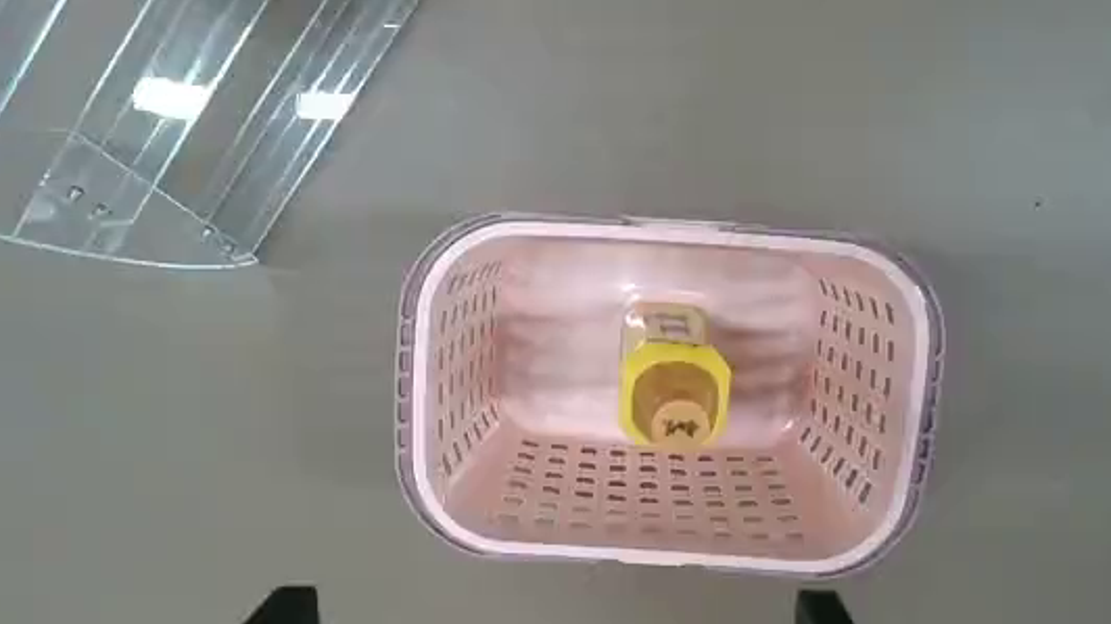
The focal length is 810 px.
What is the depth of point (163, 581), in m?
0.66
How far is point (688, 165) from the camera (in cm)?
59.8
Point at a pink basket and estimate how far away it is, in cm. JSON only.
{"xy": [521, 464], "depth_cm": 57.5}
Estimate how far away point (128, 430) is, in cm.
64.0
